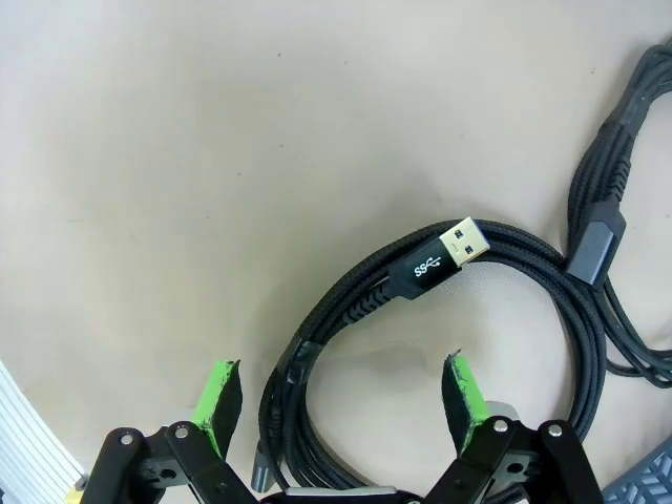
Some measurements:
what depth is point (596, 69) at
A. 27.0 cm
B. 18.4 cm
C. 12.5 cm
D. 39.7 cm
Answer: C.
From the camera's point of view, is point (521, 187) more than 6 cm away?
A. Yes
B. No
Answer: A.
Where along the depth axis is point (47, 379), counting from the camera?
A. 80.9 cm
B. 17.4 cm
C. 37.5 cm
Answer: B.
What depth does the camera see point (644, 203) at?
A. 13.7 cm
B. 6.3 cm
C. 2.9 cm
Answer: A.
